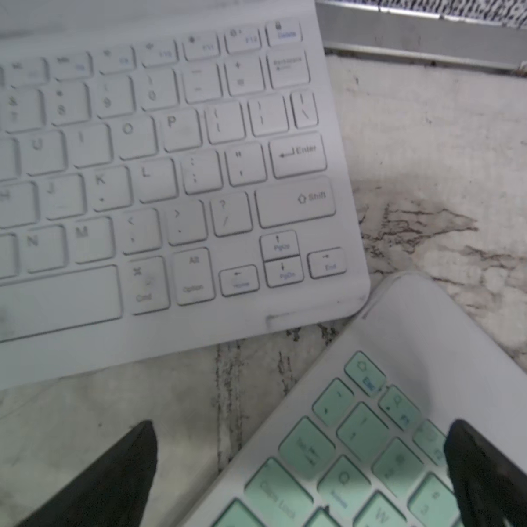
I'd like to know the width of the mint green keypad @ column 306, row 449. Measure in centimetres.
Answer: 1.7 centimetres.
